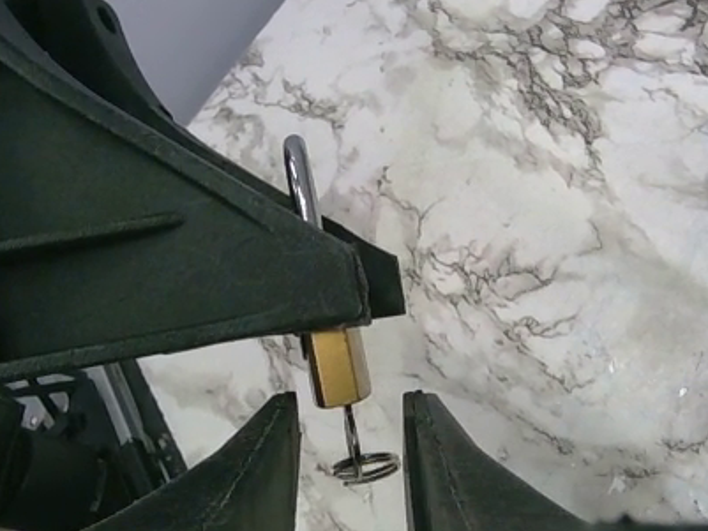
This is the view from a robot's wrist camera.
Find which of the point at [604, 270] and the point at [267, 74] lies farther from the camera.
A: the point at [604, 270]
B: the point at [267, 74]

B

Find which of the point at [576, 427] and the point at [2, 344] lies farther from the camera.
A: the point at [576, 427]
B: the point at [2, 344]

A

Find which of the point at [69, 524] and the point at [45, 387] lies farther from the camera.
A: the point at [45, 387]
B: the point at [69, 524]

A

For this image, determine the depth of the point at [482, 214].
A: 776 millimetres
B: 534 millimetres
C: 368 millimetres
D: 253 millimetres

C

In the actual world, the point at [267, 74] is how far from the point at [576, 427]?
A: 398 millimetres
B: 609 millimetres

A

